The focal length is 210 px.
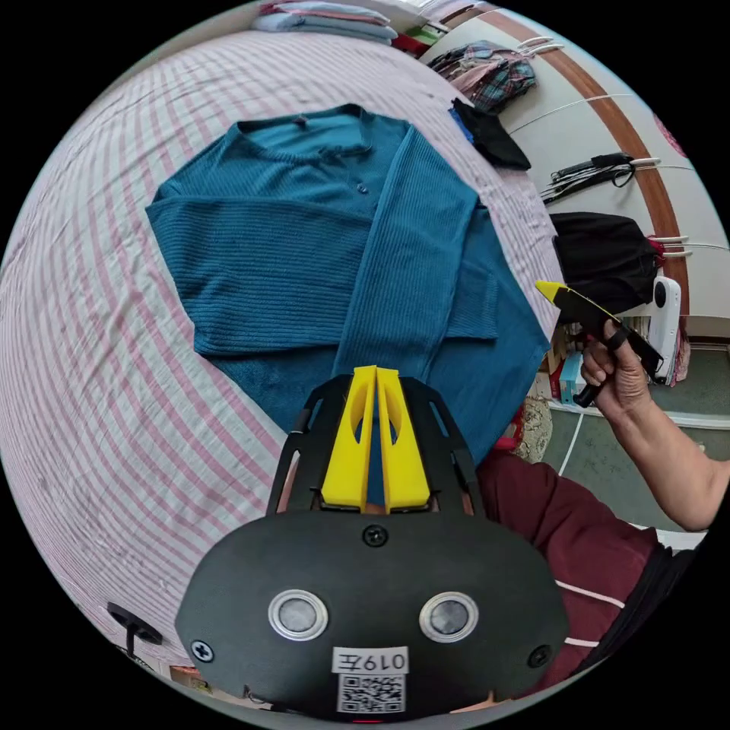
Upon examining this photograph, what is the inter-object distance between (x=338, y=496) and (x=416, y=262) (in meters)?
0.302

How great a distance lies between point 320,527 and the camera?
0.048 meters

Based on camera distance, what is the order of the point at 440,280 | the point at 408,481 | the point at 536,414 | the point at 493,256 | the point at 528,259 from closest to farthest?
1. the point at 408,481
2. the point at 440,280
3. the point at 493,256
4. the point at 528,259
5. the point at 536,414

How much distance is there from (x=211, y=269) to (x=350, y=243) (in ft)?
0.544

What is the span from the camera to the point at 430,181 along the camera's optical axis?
0.294m

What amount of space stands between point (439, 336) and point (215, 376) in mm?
294

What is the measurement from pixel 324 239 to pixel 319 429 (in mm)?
231

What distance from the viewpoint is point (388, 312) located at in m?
0.265

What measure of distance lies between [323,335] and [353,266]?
9.4 cm

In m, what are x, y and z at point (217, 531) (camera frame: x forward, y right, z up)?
(0.198, -0.210, -0.225)

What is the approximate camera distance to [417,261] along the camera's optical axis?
282mm

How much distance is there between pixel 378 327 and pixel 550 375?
207.0 centimetres

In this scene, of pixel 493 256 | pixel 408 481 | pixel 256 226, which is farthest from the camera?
pixel 493 256

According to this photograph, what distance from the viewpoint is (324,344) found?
23.6 cm

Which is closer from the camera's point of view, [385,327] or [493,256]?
[385,327]

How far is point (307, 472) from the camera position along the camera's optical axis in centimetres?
6.8

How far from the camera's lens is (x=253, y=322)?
0.206m

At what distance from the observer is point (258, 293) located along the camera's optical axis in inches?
8.17

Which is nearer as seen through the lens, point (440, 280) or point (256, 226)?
point (256, 226)

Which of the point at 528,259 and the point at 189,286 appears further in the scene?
the point at 528,259

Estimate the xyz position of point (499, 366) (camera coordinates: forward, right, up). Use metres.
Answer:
(0.380, 0.260, 0.005)

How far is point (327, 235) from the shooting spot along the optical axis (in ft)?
0.742

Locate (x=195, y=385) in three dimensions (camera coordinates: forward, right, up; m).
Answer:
(0.192, -0.195, -0.018)
